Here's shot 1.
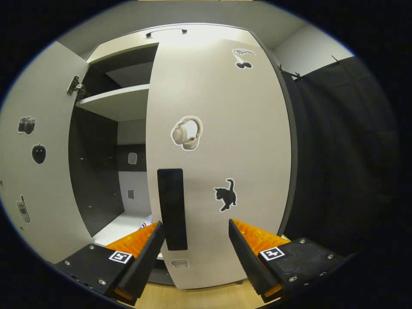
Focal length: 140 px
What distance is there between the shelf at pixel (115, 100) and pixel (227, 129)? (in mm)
309 mm
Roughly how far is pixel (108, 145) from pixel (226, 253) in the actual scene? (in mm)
543 mm
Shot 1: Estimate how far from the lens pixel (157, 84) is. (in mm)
183 mm
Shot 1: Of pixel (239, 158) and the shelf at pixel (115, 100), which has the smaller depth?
pixel (239, 158)
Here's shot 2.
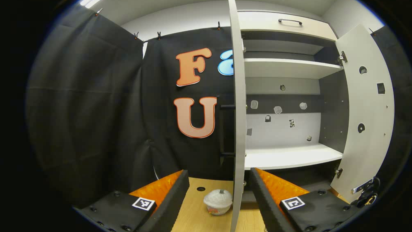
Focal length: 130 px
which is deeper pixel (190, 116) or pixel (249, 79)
pixel (190, 116)
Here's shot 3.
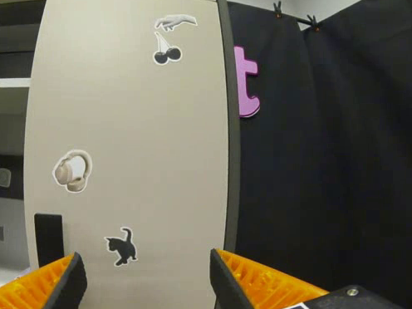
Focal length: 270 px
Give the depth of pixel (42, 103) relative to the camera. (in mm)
256 mm
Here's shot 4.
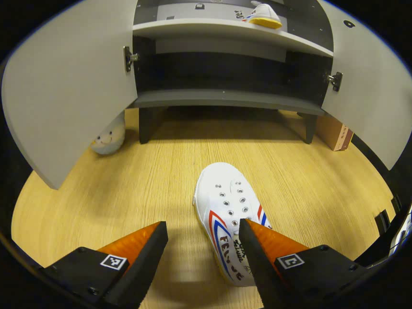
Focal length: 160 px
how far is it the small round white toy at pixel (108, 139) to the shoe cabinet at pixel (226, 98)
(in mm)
269 mm
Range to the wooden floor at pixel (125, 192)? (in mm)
253 mm
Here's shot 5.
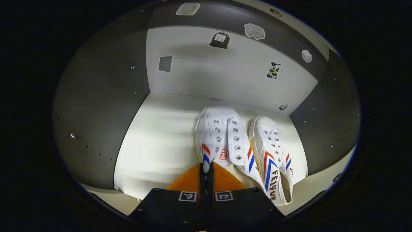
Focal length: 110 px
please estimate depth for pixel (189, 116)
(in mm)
218 mm
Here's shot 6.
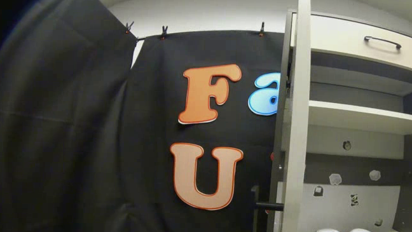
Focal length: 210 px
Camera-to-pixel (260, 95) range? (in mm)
809 mm
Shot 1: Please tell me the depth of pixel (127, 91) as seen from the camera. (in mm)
248 mm
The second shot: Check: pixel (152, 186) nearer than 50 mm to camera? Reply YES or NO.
NO
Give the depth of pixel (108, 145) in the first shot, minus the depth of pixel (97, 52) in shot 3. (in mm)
139 mm
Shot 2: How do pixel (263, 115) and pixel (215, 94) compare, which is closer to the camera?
pixel (263, 115)
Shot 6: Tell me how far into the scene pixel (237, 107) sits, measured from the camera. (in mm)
823 mm
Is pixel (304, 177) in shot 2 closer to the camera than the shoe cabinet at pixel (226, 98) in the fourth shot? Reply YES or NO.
NO
